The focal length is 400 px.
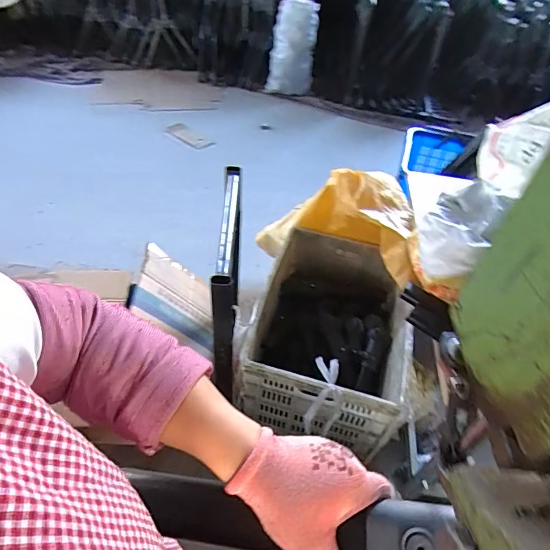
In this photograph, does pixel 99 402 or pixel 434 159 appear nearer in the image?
pixel 99 402

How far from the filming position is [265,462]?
30.1cm

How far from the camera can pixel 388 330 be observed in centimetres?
143.5

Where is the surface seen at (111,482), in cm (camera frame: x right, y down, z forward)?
(-9.9, 12.6, 24.5)

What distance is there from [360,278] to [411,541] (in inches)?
53.30

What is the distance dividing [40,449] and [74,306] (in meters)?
0.132

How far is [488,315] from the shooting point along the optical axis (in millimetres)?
198

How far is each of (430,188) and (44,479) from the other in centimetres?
134.3

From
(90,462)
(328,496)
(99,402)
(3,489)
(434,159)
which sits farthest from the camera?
(434,159)

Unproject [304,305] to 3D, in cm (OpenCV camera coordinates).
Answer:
(11.1, 11.6, 153.9)

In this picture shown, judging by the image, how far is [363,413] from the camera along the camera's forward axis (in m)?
1.135

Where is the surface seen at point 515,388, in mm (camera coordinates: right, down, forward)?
(103, 49, 173)

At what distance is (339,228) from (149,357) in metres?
1.229

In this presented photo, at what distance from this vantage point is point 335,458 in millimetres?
317

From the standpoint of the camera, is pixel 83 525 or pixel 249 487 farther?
pixel 249 487

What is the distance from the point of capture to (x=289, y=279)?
1.606 meters

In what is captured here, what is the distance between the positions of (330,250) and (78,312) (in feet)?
4.353

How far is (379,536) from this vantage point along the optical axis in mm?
295

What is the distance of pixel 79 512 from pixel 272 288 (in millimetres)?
1112

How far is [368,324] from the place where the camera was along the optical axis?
1491 millimetres

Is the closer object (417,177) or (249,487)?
(249,487)

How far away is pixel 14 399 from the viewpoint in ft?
0.679

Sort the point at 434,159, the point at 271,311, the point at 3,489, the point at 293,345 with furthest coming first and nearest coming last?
the point at 434,159 → the point at 293,345 → the point at 271,311 → the point at 3,489
